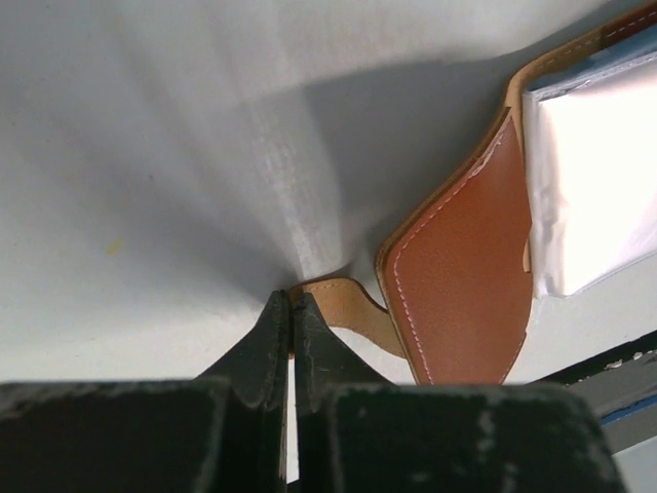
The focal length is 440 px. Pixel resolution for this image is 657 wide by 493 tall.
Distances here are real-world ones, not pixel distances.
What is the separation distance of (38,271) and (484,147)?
4.98 inches

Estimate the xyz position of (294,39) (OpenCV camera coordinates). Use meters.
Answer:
(-0.008, -0.050, 0.106)

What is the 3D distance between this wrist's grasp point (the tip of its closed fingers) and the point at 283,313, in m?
0.029

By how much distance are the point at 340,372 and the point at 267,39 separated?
0.253 ft

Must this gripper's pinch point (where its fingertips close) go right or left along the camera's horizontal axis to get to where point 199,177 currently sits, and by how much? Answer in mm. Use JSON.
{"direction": "left", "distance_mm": 23}

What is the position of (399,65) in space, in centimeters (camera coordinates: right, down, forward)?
(1.9, -4.8, 11.8)

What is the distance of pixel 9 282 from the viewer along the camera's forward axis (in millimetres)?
116

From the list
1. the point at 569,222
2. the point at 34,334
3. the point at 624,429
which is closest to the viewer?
the point at 34,334

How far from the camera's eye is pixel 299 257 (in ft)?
0.471

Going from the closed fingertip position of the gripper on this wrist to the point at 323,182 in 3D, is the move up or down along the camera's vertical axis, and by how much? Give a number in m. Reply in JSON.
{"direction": "up", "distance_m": 0.037}

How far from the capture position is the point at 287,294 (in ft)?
0.467

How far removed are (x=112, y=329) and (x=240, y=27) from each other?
0.321 ft

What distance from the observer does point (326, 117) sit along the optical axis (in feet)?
0.392

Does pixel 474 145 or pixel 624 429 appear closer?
pixel 474 145

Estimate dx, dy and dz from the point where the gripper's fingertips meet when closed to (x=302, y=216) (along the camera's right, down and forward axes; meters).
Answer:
(0.004, -0.028, -0.014)

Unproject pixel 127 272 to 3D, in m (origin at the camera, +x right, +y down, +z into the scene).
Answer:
(-0.059, 0.008, 0.126)

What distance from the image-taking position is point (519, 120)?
5.16 inches

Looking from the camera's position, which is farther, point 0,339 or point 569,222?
point 569,222

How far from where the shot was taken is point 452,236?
0.112 metres

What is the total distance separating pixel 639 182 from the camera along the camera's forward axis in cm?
15.1

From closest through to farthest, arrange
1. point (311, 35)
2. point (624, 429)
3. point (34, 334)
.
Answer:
point (311, 35)
point (34, 334)
point (624, 429)

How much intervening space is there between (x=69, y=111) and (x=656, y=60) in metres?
0.153

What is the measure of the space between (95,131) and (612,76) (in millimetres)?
136

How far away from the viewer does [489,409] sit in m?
0.033

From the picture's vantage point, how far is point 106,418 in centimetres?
3.1

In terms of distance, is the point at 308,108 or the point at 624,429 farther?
the point at 624,429
